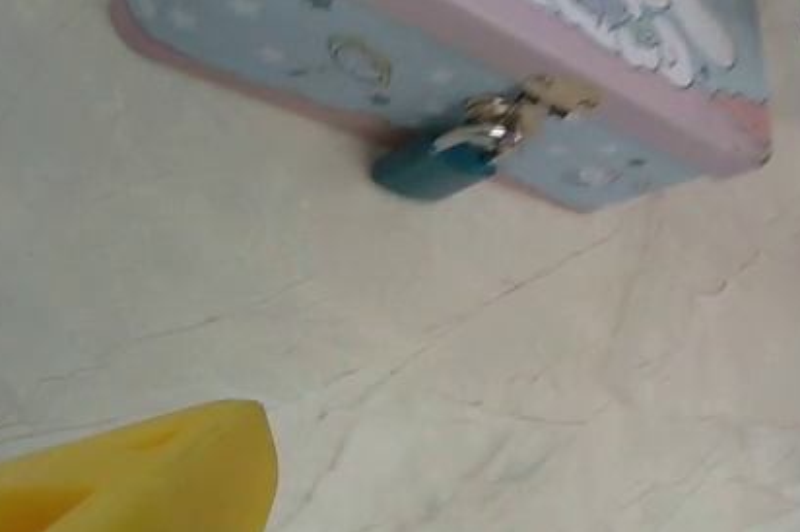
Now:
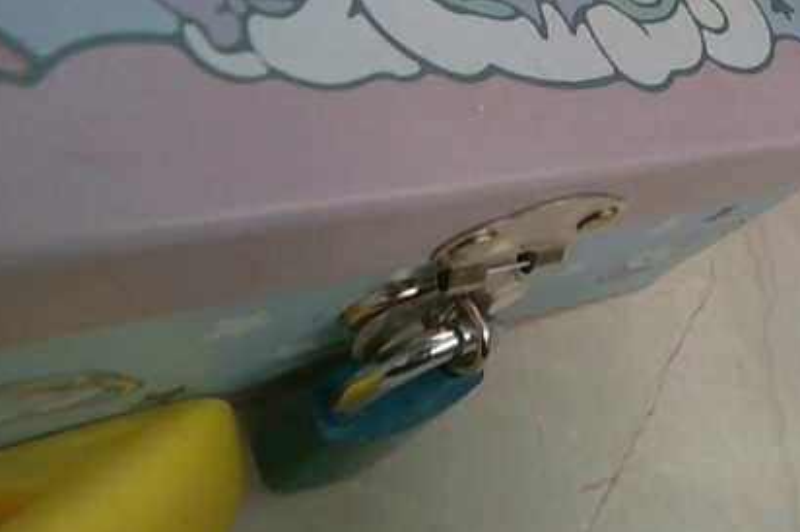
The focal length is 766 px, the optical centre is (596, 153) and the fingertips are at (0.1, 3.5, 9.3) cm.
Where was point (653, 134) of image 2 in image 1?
[624, 83]
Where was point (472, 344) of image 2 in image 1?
[506, 140]
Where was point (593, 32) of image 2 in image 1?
[617, 34]
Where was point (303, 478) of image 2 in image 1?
[393, 182]
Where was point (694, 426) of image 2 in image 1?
[569, 294]
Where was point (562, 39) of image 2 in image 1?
[604, 30]
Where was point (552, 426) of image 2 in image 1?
[498, 242]
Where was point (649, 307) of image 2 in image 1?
[573, 222]
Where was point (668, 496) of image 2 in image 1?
[541, 314]
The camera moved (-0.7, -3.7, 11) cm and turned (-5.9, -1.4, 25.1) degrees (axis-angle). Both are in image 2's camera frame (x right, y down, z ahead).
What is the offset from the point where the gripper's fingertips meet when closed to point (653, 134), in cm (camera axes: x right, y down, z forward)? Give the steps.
Match in image 1: (624, 83)
Lens distortion: small
With the camera's turn undone = (624, 83) rotated by (5.9, 1.4, -25.1) degrees = (593, -5)
Parallax in y = -5 - 134 = -139 px
Pixels from centre = -5 - 153 = -158 px
Depth = (focal length · move down - pixels from centre · move ahead) / parallax = (766 · (-3.7) - (-158) · 11) / (-139) = (-2834.2 - (-1738)) / (-139) = -1096.2 / (-139) = 7.9 cm
Right of the camera = (x - centre x) · depth / focal length = (653 - 596) · 7.9 / 766 = 0.6 cm
Down from the camera = (y - centre y) · depth / focal length = (134 - 153) · 7.9 / 766 = -0.2 cm
Offset = (right, down, depth) - fingertips = (0.6, -0.2, 7.9) - (0.1, 3.5, 9.3) = (0.5, -3.7, -1.4) cm
Would the fingertips close on that exact spot? no
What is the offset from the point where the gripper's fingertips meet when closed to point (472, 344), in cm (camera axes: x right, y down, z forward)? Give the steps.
Match in image 1: (506, 140)
Lens distortion: small
With the camera's turn undone = (506, 140) rotated by (5.9, 1.4, -25.1) degrees = (510, 99)
Parallax in y = 99 - 344 = -245 px
Pixels from centre = 99 - 153 = -54 px
Depth = (focal length · move down - pixels from centre · move ahead) / parallax = (766 · (-3.7) - (-54) · 11) / (-245) = (-2834.2 - (-594)) / (-245) = -2240.2 / (-245) = 9.1 cm
Right of the camera = (x - centre x) · depth / focal length = (472 - 596) · 9.1 / 766 = -1.5 cm
Down from the camera = (y - centre y) · depth / focal length = (344 - 153) · 9.1 / 766 = 2.3 cm
Offset = (right, down, depth) - fingertips = (-1.5, 2.3, 9.1) - (0.1, 3.5, 9.3) = (-1.6, -1.2, -0.2) cm
Would the fingertips close on that exact spot? maybe
